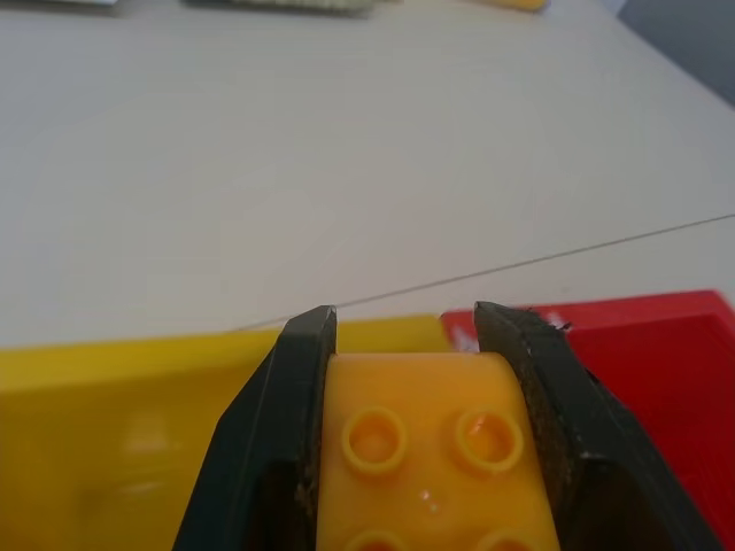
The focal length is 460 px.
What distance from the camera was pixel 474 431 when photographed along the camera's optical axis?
6.9 centimetres

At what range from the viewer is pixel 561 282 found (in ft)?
0.887

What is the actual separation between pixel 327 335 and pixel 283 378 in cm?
2.0

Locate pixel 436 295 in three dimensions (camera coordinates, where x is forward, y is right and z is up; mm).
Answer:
(239, 37, -9)

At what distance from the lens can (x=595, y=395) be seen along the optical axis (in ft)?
0.210

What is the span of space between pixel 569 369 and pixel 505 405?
11 mm

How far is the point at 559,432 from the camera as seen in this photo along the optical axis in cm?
6.1

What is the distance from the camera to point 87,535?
5.79 inches

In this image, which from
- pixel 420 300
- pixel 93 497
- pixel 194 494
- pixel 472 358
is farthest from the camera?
pixel 420 300

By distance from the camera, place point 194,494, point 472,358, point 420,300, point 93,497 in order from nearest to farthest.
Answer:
point 194,494 < point 472,358 < point 93,497 < point 420,300

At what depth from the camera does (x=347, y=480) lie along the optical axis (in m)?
0.065

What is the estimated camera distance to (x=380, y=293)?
0.761ft

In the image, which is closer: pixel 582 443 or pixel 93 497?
pixel 582 443

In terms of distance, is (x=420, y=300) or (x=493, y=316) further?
(x=420, y=300)

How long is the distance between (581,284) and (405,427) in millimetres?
242

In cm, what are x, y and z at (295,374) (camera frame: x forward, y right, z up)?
(6.9, -1.1, -1.5)

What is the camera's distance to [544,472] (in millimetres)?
65

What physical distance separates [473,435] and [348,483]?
0.020 meters

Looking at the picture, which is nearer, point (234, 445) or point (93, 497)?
point (234, 445)

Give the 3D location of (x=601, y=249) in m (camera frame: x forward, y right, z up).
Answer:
(0.302, 0.158, 0.019)

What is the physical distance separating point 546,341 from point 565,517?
0.088 ft

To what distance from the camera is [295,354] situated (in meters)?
0.074

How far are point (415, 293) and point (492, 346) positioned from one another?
14.6 centimetres
